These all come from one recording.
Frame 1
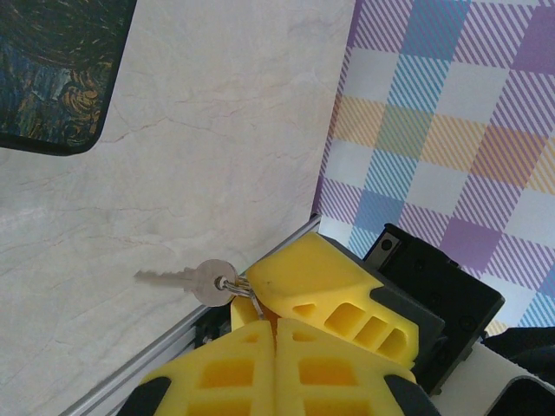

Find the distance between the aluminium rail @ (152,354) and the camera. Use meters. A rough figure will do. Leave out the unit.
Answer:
0.38
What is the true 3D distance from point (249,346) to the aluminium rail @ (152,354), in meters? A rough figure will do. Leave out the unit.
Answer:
0.36
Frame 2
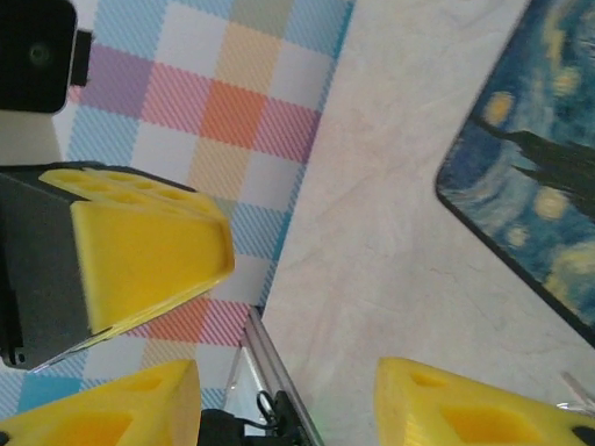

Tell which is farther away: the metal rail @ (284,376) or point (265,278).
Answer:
point (265,278)
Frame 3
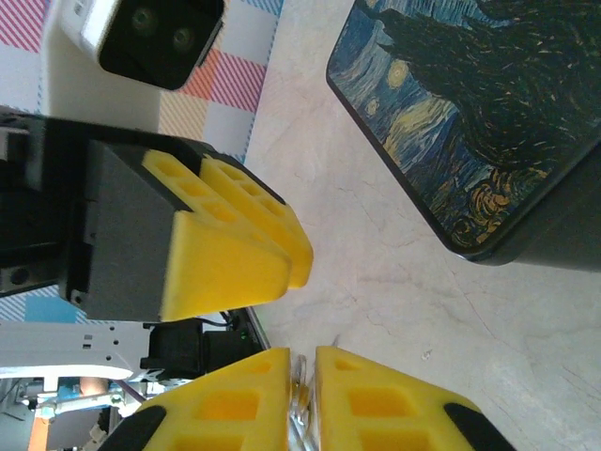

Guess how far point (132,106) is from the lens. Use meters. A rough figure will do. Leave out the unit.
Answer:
0.15
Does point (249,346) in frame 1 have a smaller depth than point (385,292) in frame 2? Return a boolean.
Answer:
true
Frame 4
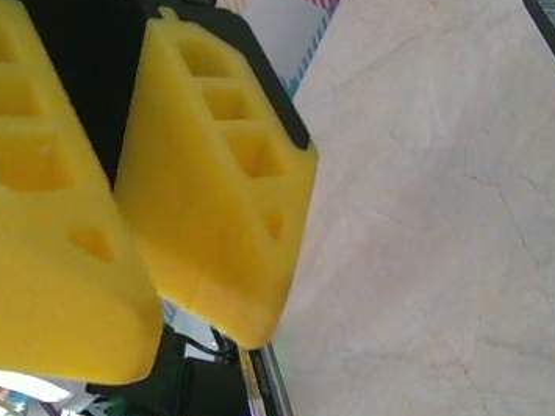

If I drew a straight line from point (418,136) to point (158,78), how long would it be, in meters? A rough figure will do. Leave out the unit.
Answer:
0.34
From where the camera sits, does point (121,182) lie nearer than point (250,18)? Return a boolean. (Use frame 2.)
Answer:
true
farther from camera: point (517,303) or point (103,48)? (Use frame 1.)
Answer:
point (517,303)
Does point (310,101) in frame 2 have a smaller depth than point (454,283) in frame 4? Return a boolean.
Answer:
false
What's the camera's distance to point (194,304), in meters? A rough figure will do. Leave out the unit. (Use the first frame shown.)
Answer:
0.43
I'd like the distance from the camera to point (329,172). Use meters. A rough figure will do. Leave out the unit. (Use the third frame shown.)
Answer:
0.40
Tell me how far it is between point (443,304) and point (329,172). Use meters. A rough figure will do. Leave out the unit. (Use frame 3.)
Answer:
0.20
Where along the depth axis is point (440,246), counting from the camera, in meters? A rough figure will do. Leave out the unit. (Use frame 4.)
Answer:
0.37
